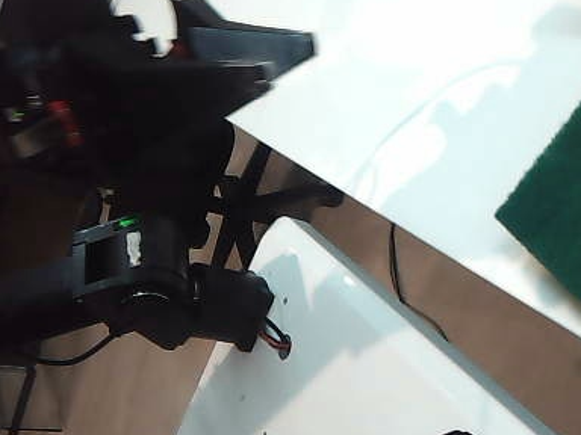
The picture puts the spot at (93, 408) at a depth of 11.4 ft.
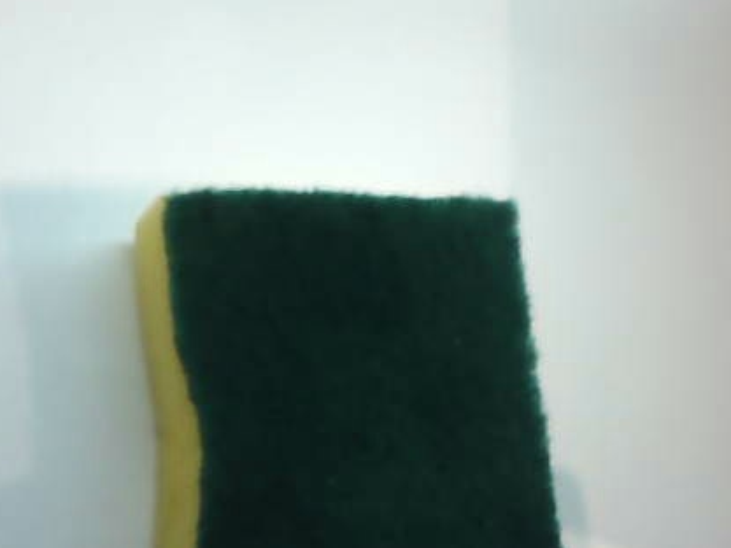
The picture puts the spot at (102, 452) at a depth of 0.5 ft.
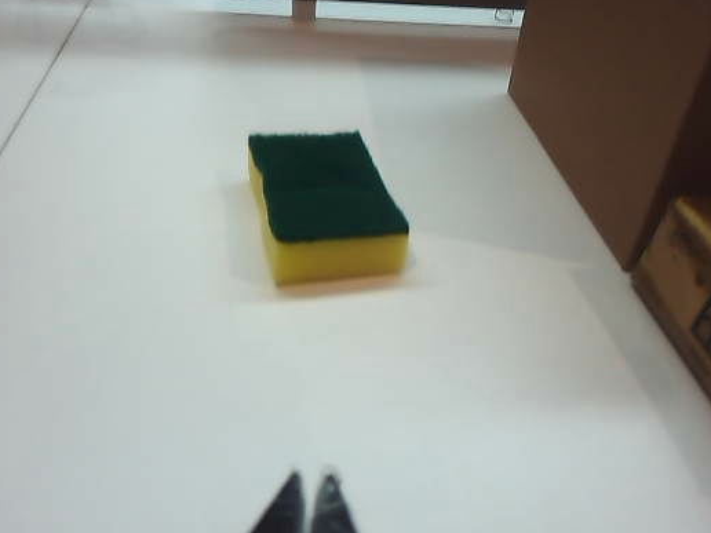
The picture puts the spot at (679, 522) at a depth of 0.8 ft.
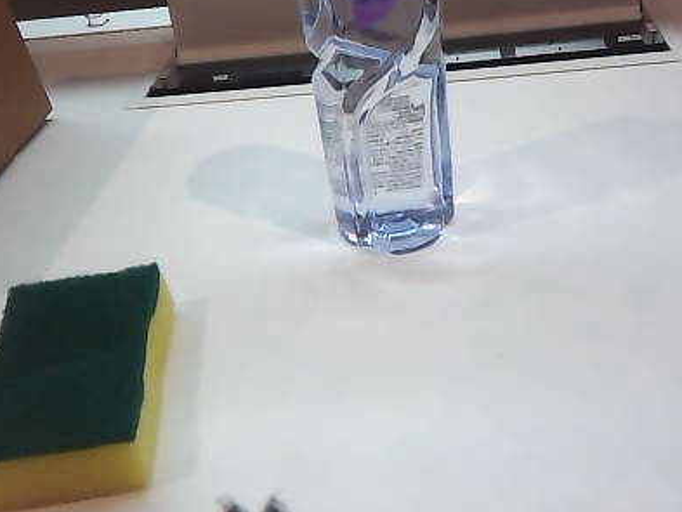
The picture puts the spot at (75, 125) at a depth of 1.8 ft.
